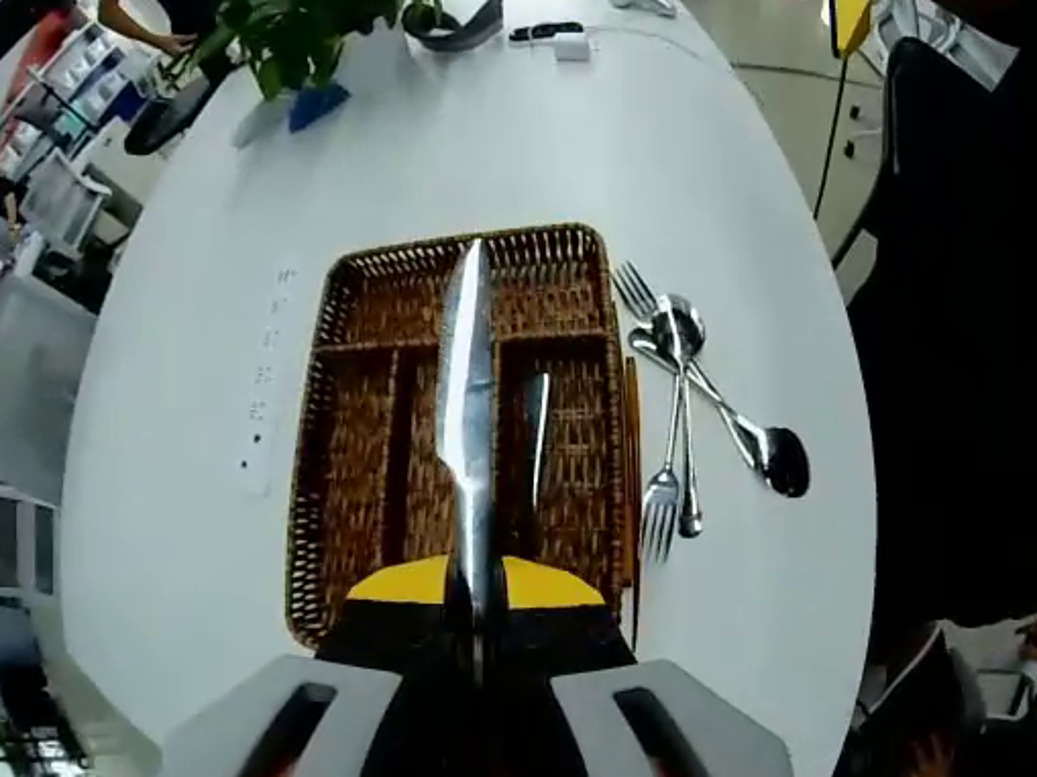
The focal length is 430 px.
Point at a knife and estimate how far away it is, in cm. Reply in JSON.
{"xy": [465, 370], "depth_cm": 12.9}
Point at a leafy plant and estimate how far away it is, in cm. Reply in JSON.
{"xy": [265, 9], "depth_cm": 37.3}
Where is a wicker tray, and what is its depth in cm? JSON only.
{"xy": [561, 298], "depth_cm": 36.8}
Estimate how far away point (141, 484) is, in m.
0.434
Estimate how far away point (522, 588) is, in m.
0.087
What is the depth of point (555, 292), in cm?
37.0
